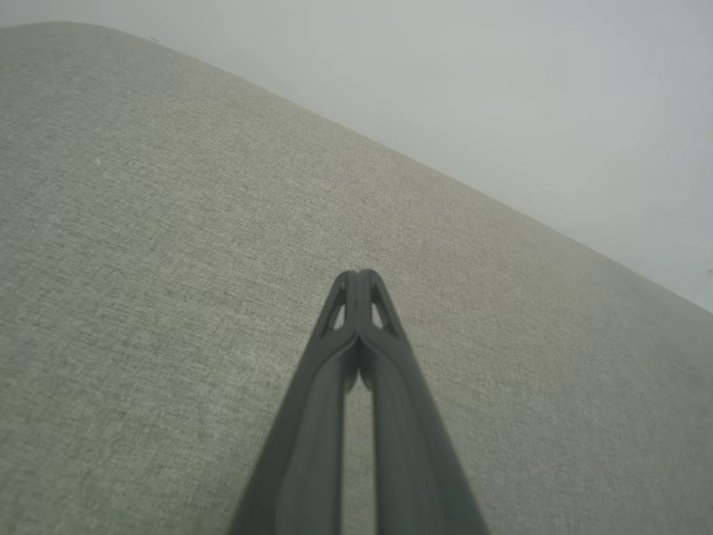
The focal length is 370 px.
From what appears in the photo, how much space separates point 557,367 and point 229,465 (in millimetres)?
230

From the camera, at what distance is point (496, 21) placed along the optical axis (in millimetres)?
484

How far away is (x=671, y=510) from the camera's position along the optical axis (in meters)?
0.224

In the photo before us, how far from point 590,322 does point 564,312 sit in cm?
3.2

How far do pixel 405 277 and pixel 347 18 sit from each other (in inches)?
17.33

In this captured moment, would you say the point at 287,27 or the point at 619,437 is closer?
the point at 619,437

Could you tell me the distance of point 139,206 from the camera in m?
0.218

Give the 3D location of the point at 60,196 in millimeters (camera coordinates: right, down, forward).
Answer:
(-164, -39, 203)

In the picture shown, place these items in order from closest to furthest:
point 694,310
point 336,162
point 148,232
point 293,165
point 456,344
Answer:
1. point 148,232
2. point 456,344
3. point 293,165
4. point 336,162
5. point 694,310

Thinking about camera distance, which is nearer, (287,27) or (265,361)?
(265,361)

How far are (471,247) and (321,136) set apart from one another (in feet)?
0.638

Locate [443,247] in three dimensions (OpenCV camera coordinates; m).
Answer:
(0.075, -0.018, 0.313)

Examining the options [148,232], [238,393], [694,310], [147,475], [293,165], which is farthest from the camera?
[694,310]

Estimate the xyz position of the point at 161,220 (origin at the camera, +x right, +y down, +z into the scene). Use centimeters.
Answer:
(-11.5, -2.8, 21.8)

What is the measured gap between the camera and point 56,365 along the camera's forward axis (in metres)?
0.150

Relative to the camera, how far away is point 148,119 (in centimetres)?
28.2

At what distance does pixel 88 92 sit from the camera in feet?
0.917

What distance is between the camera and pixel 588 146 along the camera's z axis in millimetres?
574

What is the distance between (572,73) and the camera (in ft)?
1.673

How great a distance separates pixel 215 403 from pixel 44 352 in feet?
0.236

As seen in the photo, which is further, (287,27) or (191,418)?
(287,27)

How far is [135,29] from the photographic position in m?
0.551

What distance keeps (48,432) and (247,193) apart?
17.4 centimetres
